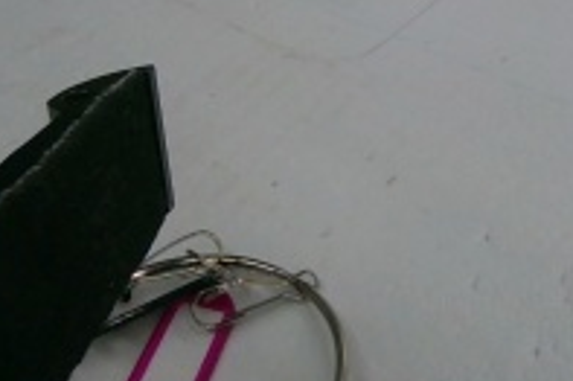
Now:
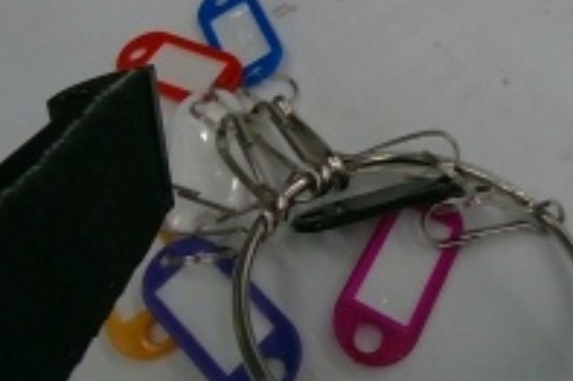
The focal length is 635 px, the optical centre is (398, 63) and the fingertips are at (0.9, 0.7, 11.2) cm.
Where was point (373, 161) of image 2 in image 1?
[150, 272]
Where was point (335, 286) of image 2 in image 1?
out of view
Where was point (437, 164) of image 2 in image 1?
[202, 261]
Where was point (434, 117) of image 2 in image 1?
[213, 225]
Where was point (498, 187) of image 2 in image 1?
[262, 269]
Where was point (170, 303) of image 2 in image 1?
out of view
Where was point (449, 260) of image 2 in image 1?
[222, 339]
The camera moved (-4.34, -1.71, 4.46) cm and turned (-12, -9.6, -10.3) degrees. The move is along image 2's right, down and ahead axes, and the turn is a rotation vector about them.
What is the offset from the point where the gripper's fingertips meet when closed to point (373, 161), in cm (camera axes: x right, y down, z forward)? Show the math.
Match in image 1: (150, 272)
Lens distortion: small
With the camera's turn undone = (150, 272) rotated by (12, 9.6, 10.3) degrees = (254, 92)
Disparity in x = 254 − 373 = -119 px
Pixels from centre = 254 − 398 = -144 px
Depth = (focal length × move right − pixels from centre × move ahead) ÷ disparity = (635 × (-4.34) − (-144) × 4.46) ÷ (-119) = (-2755.9 − (-642.24)) ÷ (-119) = -2113.66 ÷ (-119) = 17.8 cm
Right of the camera = (x − centre x) × depth ÷ focal length = (373 − 398) × 17.8 ÷ 635 = -0.7 cm
Down from the camera = (y − centre y) × depth ÷ focal length = (161 − 63) × 17.8 ÷ 635 = 2.7 cm
Offset = (right, down, depth) − fingertips = (-0.7, 2.7, 17.8) − (0.9, 0.7, 11.2) = (-1.6, 2.0, 6.6) cm
Between the fingers? no
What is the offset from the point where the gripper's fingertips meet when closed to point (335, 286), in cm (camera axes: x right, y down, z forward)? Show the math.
Match in image 1: out of view, so can't triangulate
Depth ≈ 16.2 cm
Right of the camera = (x − centre x) × depth ÷ focal length = (335 − 398) × 16.2 ÷ 635 = -1.6 cm
Down from the camera = (y − centre y) × depth ÷ focal length = (286 − 63) × 16.2 ÷ 635 = 5.7 cm
Offset = (right, down, depth) − fingertips = (-1.6, 5.7, 16.2) − (0.9, 0.7, 11.2) = (-2.5, 5.0, 5.0) cm
Between the fingers? no
